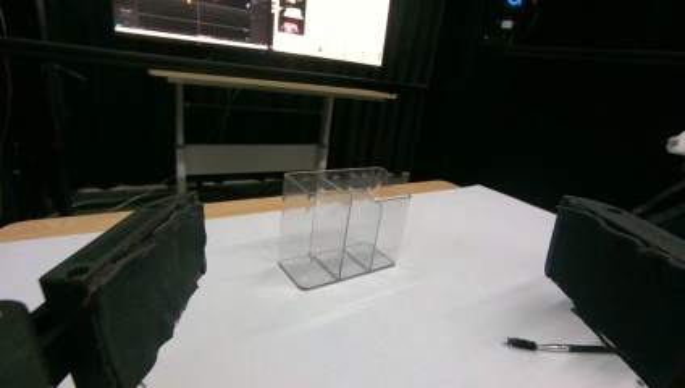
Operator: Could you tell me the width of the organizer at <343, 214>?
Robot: 0.133 m
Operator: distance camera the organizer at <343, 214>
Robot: 0.333 m
